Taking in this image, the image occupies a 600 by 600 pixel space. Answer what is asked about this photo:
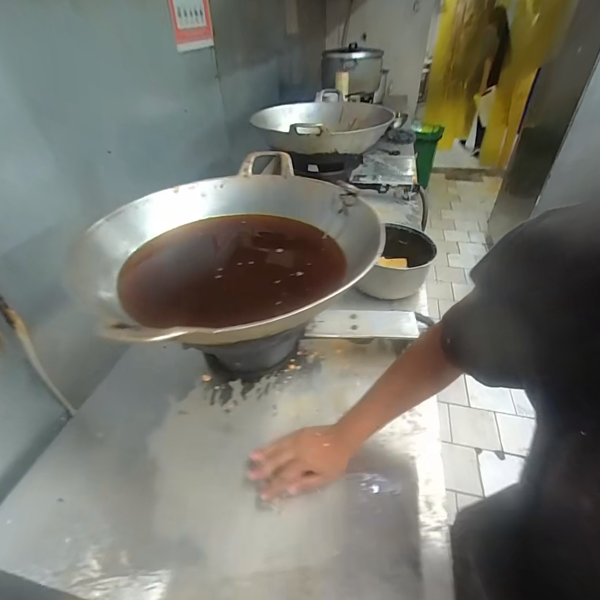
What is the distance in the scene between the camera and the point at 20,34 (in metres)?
1.099

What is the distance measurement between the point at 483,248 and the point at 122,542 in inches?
98.85

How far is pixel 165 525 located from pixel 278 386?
11.78 inches

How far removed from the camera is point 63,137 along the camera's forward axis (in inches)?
54.54

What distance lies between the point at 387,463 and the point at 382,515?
7.7cm

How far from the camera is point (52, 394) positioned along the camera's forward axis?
0.679 meters

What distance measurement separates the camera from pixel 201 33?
1278 millimetres

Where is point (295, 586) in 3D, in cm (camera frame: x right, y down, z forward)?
(-0.6, 38.7, 46.6)

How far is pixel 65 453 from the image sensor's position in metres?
0.610

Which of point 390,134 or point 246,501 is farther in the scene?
point 390,134

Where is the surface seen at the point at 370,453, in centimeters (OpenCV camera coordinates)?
(11.7, 25.5, 57.4)

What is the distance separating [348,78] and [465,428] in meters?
2.124

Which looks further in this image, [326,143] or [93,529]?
[326,143]

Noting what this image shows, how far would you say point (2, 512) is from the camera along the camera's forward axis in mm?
547

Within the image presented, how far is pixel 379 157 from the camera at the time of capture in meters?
1.752

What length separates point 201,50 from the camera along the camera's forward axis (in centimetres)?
127.7

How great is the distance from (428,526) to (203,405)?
44.1cm

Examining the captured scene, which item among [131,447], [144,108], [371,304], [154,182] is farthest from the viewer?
[154,182]

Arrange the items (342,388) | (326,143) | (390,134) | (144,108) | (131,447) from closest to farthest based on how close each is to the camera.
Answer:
(131,447), (342,388), (326,143), (144,108), (390,134)

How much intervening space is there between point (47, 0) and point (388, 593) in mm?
1559

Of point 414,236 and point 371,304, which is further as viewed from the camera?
point 414,236

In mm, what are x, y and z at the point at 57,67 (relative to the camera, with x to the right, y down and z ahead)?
(-842, -807, 1201)

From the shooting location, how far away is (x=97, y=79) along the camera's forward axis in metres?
1.248
